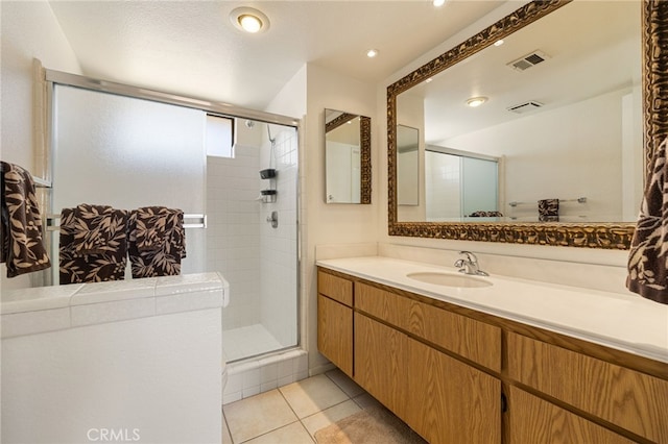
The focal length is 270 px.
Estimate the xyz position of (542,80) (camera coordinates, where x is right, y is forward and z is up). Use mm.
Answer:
(1008, 1292, 684)

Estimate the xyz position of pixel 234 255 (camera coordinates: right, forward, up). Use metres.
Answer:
(-1.03, 2.75, -0.35)

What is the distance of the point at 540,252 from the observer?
1.28m

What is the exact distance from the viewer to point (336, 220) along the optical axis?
2092mm

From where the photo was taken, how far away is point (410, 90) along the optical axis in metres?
1.94

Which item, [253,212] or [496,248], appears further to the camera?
[253,212]

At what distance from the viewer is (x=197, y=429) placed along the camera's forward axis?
0.73m

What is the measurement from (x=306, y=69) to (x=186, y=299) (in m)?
1.82

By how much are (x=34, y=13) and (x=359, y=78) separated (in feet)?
6.07

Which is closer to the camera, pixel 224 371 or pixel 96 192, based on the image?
pixel 224 371

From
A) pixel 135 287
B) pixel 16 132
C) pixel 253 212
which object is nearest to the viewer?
pixel 135 287

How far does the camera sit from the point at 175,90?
2.28 metres

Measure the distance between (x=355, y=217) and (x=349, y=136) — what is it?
2.12 feet

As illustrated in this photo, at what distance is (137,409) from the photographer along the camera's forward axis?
67 cm

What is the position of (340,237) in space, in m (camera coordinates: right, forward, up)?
(0.05, 2.11, -0.12)

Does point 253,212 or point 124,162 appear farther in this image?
point 253,212

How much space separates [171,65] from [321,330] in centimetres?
219

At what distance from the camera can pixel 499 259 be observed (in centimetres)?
142

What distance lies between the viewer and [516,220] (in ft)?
4.57

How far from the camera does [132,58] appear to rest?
1831mm

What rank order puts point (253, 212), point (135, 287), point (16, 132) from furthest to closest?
point (253, 212) → point (16, 132) → point (135, 287)

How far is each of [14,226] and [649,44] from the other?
7.17 feet

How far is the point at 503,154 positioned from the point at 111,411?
6.13 feet
